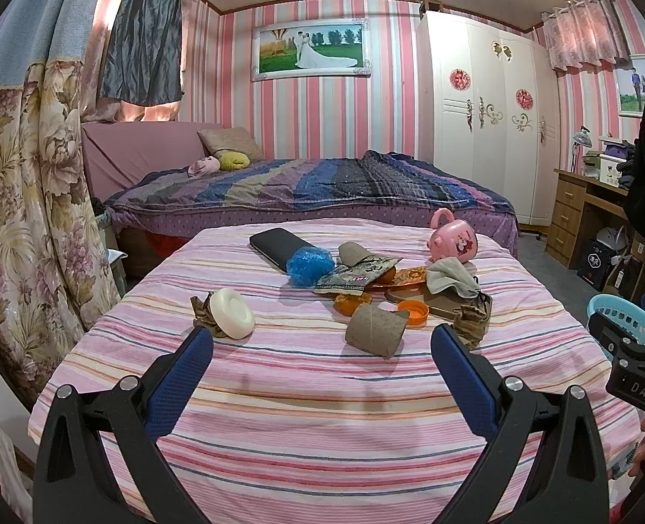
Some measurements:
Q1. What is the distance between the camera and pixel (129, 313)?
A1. It's 11.8 inches away.

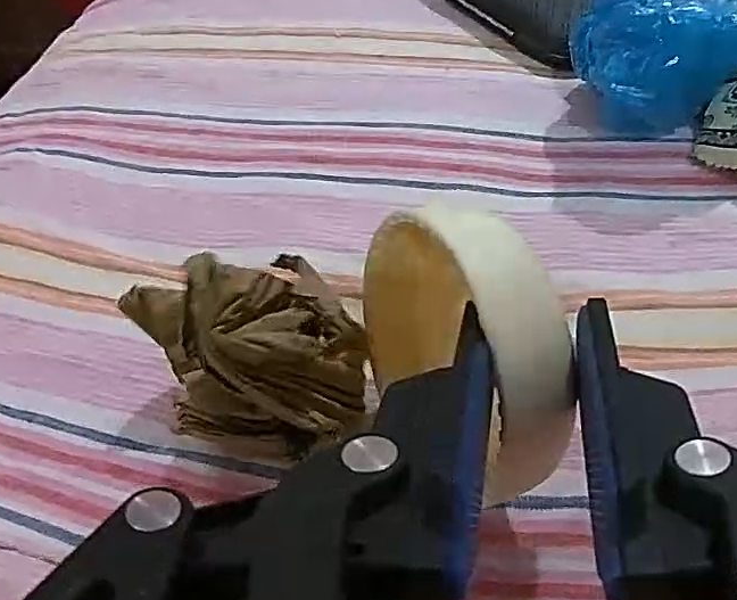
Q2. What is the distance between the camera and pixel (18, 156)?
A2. It's 10.2 inches away.

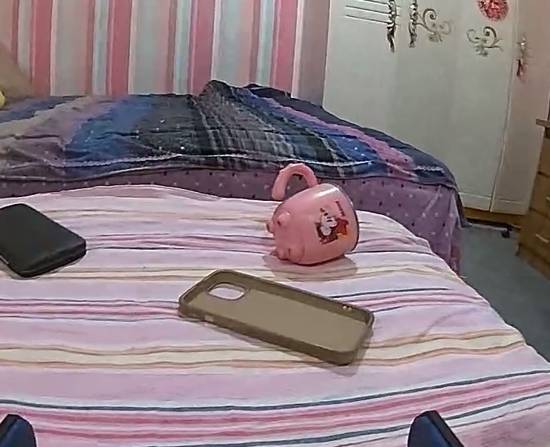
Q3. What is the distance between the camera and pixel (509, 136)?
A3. It's 100.9 inches away.

